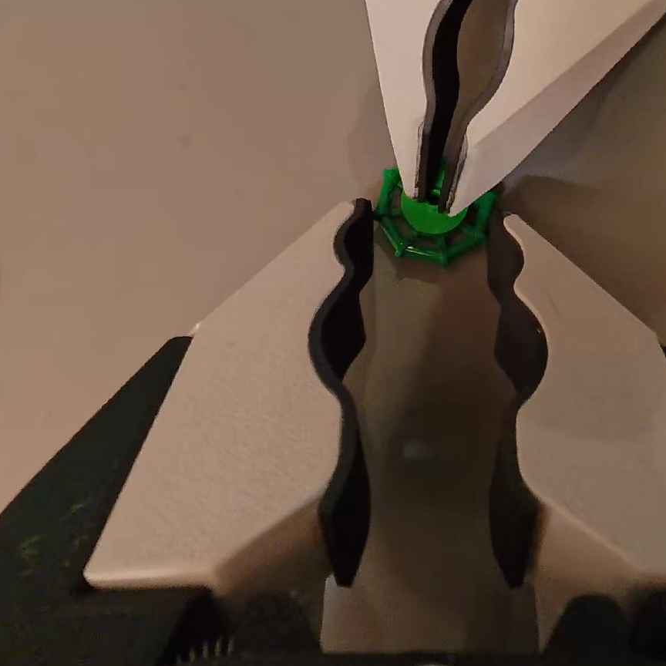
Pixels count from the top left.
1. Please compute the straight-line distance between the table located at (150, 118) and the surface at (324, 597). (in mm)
~124 mm
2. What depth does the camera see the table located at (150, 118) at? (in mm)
~166 mm
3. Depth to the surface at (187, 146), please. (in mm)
~164 mm
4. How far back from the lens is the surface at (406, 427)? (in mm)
~146 mm
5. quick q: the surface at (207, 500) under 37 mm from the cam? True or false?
False
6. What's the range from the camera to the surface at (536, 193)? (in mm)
~148 mm
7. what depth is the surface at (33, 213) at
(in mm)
~167 mm
